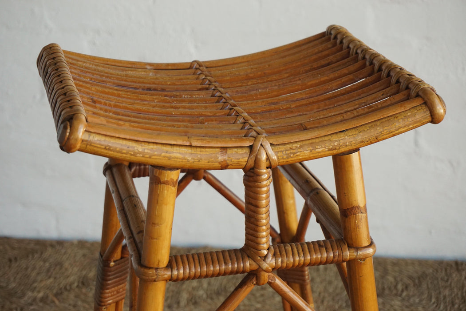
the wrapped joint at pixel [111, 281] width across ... 39 mm
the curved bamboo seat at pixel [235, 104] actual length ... 404 mm
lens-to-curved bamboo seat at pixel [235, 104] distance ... 874 mm
